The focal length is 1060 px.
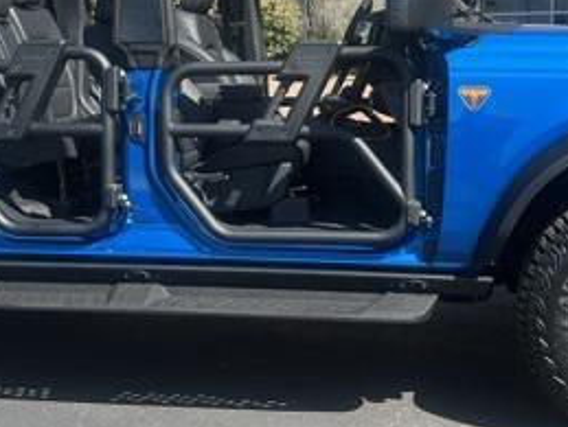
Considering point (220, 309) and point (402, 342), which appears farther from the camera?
point (402, 342)

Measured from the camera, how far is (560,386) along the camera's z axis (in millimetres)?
3976

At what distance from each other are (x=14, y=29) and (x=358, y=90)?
5.38 ft

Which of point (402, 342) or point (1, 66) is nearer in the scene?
point (1, 66)

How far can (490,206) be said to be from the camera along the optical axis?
13.0 feet

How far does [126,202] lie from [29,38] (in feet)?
3.80

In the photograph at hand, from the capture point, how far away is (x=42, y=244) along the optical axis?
4381 millimetres

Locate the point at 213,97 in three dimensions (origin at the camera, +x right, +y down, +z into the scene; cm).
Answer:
(-31, -52, 468)

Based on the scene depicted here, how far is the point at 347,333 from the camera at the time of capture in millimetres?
5450

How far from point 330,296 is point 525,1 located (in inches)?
689

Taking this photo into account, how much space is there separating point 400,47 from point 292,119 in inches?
20.1

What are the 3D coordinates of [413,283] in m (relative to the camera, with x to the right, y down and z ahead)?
(0.50, 0.27, 4.09)

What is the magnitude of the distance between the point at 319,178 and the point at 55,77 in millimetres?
1268

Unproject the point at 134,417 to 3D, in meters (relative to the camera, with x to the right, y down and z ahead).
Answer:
(-0.60, 0.81, 4.32)

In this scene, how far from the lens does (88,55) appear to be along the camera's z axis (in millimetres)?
4127

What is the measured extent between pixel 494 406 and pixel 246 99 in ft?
5.52

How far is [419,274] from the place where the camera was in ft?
13.4

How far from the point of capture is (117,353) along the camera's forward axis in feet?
16.9

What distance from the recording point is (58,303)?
429cm

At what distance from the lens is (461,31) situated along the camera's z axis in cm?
398

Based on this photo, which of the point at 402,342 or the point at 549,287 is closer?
the point at 549,287
